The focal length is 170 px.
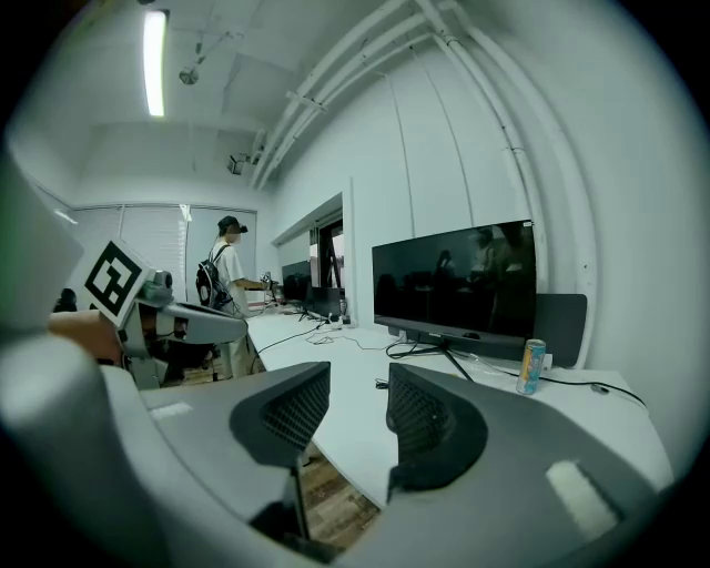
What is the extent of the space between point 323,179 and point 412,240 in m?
1.300

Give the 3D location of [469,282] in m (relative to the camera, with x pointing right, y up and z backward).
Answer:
(0.343, -0.006, -0.455)

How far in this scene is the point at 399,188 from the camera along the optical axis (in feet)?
2.863

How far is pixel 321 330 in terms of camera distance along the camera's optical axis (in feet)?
3.317

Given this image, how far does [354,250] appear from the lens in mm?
1171

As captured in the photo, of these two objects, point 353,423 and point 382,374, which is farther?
point 382,374

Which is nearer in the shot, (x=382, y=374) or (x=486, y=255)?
(x=486, y=255)

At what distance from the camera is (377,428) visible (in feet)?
0.956

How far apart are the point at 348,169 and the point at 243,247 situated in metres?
2.350

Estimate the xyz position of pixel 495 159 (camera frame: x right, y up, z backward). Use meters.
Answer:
(0.583, 0.513, -0.492)

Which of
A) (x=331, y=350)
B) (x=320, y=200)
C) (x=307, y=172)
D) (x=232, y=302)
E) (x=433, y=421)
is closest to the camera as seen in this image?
(x=433, y=421)

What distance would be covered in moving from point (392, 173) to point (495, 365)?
1.074 metres

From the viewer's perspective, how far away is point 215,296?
3.546 ft

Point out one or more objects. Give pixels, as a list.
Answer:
- ceiling strip light (153, 63)

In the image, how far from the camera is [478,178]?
0.564 m

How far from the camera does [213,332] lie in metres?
0.143

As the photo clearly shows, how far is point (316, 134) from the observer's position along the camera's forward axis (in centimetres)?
157.0

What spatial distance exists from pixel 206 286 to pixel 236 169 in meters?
2.487
